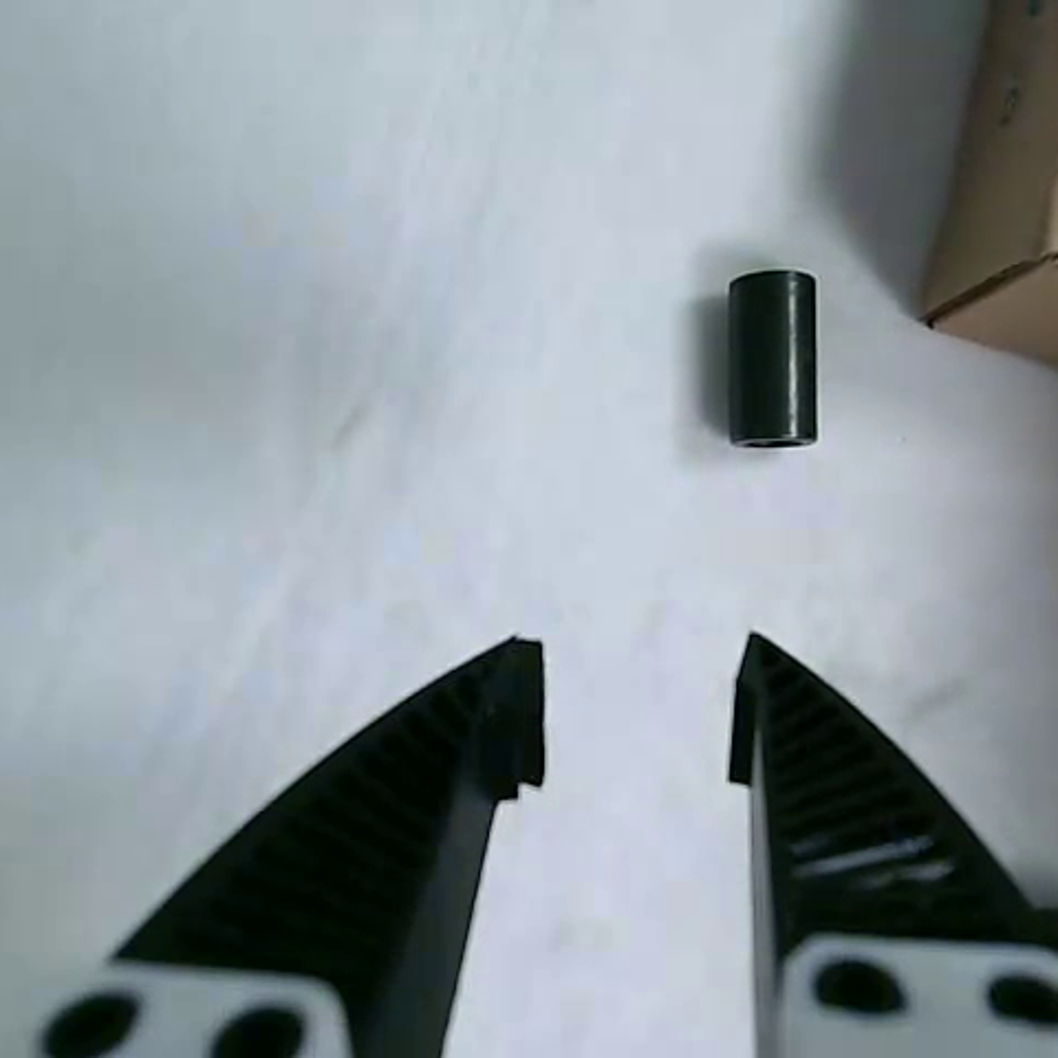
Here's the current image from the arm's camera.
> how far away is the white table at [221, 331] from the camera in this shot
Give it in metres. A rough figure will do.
0.22 metres
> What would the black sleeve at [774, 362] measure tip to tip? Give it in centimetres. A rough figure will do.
4 centimetres
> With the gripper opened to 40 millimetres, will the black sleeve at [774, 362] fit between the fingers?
Yep
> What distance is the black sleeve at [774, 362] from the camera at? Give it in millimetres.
211 millimetres
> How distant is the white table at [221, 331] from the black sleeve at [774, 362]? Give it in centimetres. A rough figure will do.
12 centimetres
